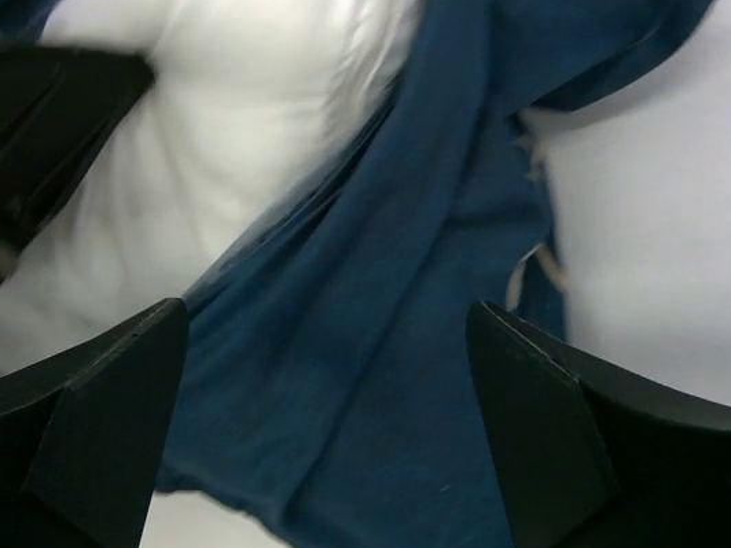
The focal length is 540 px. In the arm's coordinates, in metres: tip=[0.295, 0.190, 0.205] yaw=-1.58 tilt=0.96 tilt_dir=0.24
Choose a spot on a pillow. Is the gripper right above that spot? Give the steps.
Pillow: pixel (234, 74)
Where the gripper would land: (379, 290)
Error right in the picture ≈ -0.042 m
Error up in the picture ≈ 0.079 m
Picture right, in the arm's axes = (cos(yaw), sin(yaw)) = (cos(-1.58), sin(-1.58)) = (-0.009, -1.000)
Picture up, in the arm's axes = (-sin(yaw), cos(yaw)) = (1.000, -0.009)
Move = error right · picture right + error up · picture up = -0.042 · (-0.009, -1.000) + 0.079 · (1.000, -0.009) = (0.079, 0.041) m
Goal = tip + move = (0.295, 0.190) + (0.079, 0.041) = (0.374, 0.231) m
Distance to move = √(0.079² + 0.041²) = 0.089 m
Lined up (within 0.02 m)? 0.089 ≥ 0.02, so no
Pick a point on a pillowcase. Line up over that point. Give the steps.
Pillowcase: pixel (426, 320)
Where the gripper would land: (379, 290)
Error right in the picture ≈ 0.017 m
Error up in the picture ≈ -0.013 m
Picture right, in the arm's axes = (cos(yaw), sin(yaw)) = (cos(-1.58), sin(-1.58)) = (-0.009, -1.000)
Picture up, in the arm's axes = (-sin(yaw), cos(yaw)) = (1.000, -0.009)
Move = error right · picture right + error up · picture up = 0.017 · (-0.009, -1.000) + (-0.013) · (1.000, -0.009) = (-0.013, -0.017) m
Goal = tip + move = (0.295, 0.190) + (-0.013, -0.017) = (0.282, 0.173) m
Distance to move = √((-0.013)² + (-0.017)²) = 0.021 m
Lined up to begin with (within 0.02 m)? 0.021 ≥ 0.02, so no
